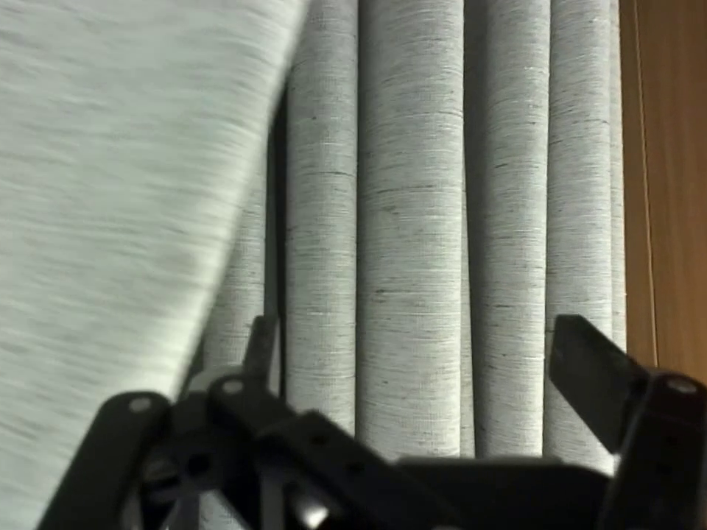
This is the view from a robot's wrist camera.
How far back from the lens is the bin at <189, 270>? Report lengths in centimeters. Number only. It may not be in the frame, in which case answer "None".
None

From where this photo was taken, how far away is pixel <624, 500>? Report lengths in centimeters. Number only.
8.0

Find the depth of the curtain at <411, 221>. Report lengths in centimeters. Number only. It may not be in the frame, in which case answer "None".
45.4

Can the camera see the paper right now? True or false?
False

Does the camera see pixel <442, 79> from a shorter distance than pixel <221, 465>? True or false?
False

